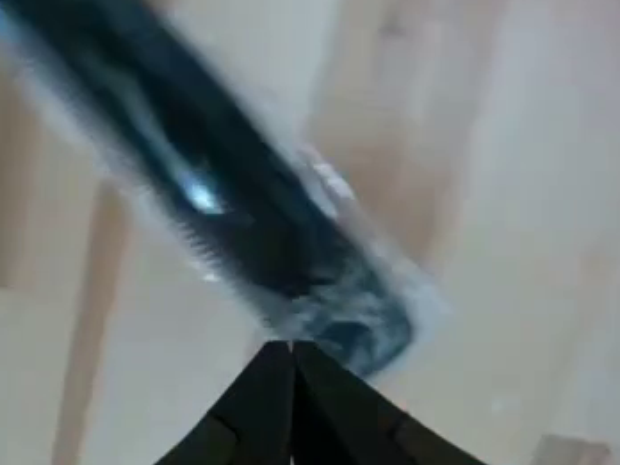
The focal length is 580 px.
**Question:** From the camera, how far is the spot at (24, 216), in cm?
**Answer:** roughly 12.3 cm

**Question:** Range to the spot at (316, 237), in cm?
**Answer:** roughly 13.5 cm

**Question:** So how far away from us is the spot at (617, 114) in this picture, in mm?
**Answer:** roughly 151 mm

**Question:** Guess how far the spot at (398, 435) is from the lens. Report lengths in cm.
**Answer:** roughly 6.9 cm

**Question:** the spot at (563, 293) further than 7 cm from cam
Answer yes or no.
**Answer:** yes

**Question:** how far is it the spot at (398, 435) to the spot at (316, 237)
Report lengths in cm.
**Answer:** roughly 7.0 cm

